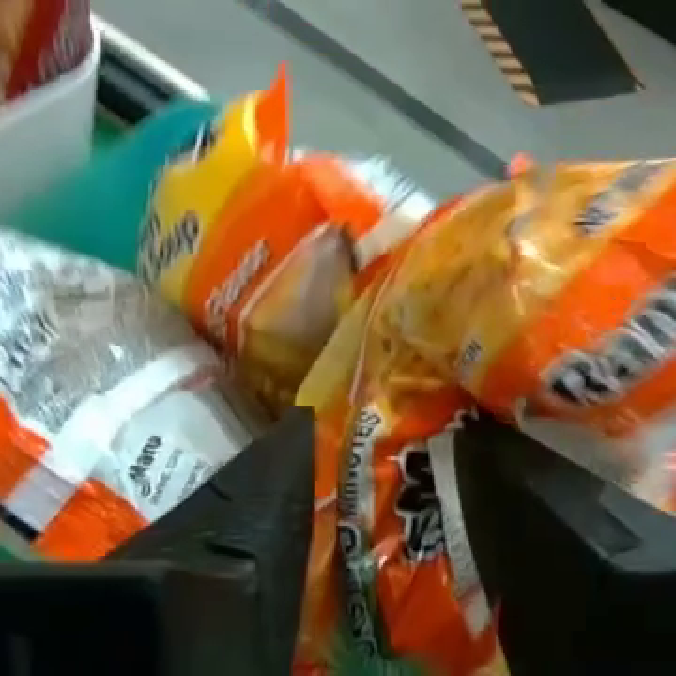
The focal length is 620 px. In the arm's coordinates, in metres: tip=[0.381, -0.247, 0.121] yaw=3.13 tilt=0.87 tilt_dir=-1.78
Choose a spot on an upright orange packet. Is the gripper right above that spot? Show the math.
Upright orange packet: pixel (382, 468)
Where the gripper would land: (400, 442)
Error right in the picture ≈ -0.007 m
Error up in the picture ≈ -0.009 m
Picture right, in the arm's axes = (cos(yaw), sin(yaw)) = (cos(3.13), sin(3.13)) = (-1.000, 0.012)
Picture up, in the arm's axes = (-sin(yaw), cos(yaw)) = (-0.012, -1.000)
Move = error right * picture right + error up * picture up = -0.007 * (-1.000, 0.012) + (-0.009) * (-0.012, -1.000) = (0.007, 0.009) m
Goal = tip + move = (0.381, -0.247) + (0.007, 0.009) = (0.388, -0.238) m
Length of the move = sqrt(0.007^2 + 0.009^2) = 0.011 m
Lined up (within 0.02 m)? 0.011 < 0.02, so yes
